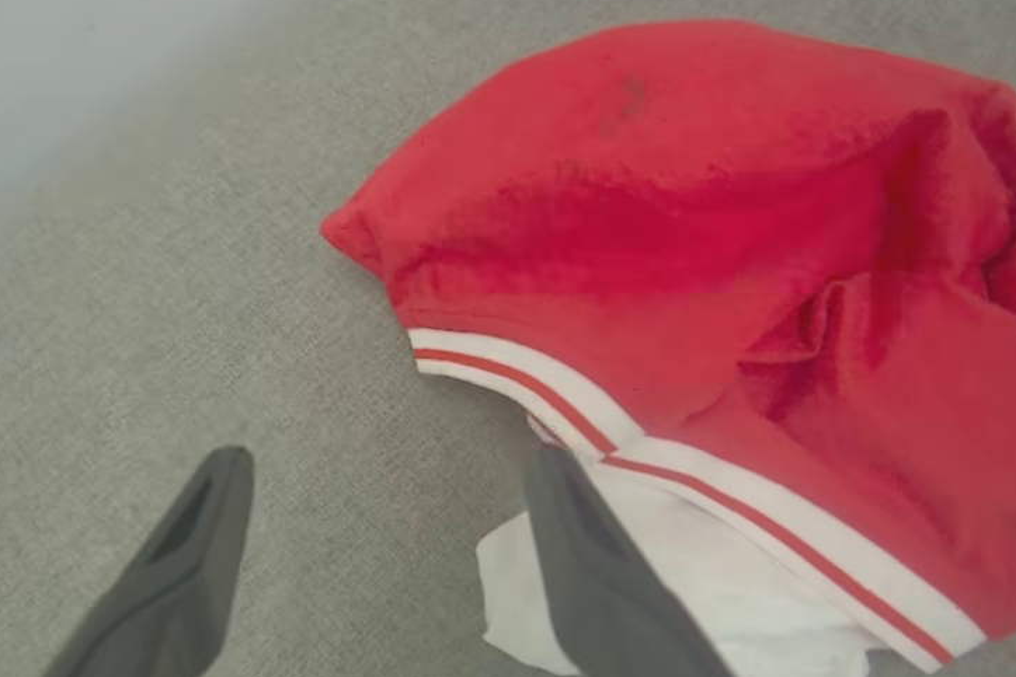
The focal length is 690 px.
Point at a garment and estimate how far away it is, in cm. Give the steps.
Location: (740, 237)
Edge pixels: (695, 505), (953, 72)
Span in the image = √((953 - 695)² + (505 - 72)²) = 504 px
Physical span ≈ 13.7 cm
Distance from the camera = focal length · physical span / span in the image = 690 · 13.7 / 504 = 18.8 cm
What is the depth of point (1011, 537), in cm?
16.0
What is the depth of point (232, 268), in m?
0.27
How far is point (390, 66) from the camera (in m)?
0.30
